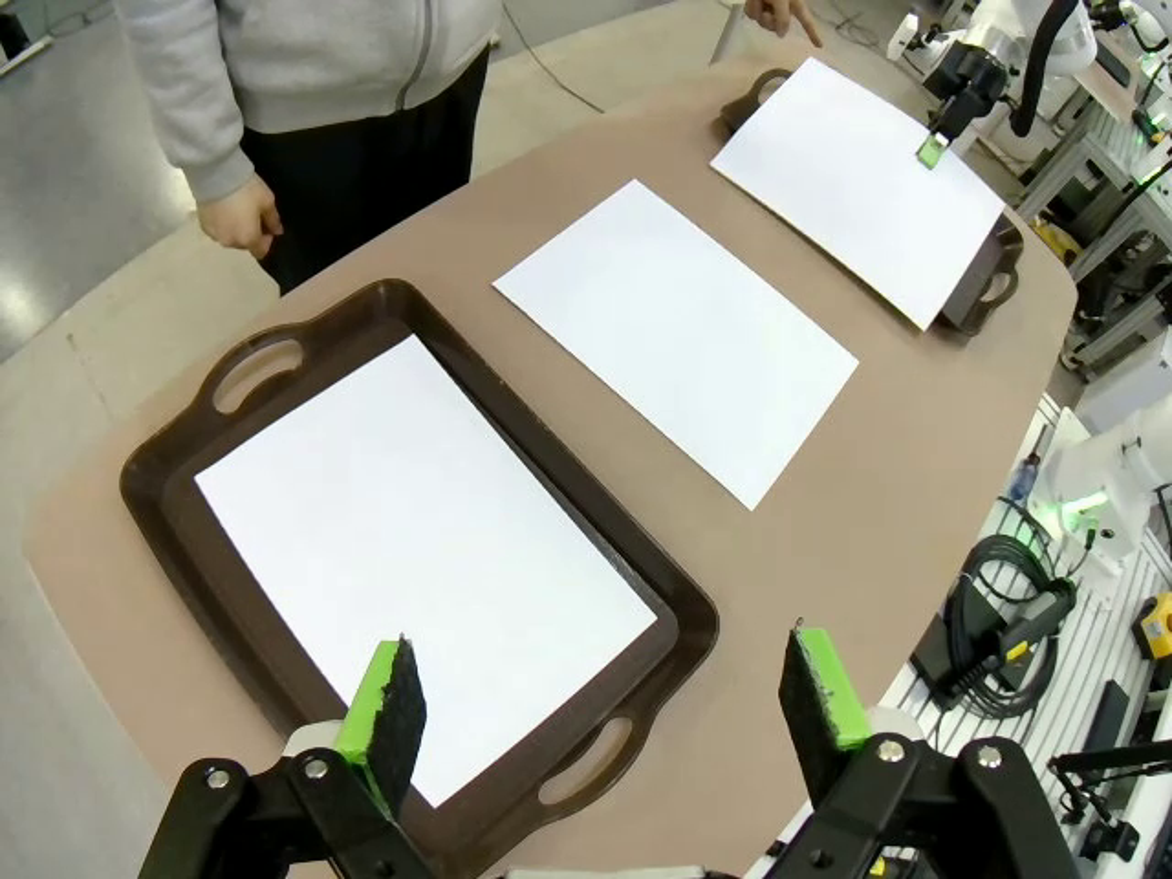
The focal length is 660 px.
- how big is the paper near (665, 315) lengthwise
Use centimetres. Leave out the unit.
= 29.3
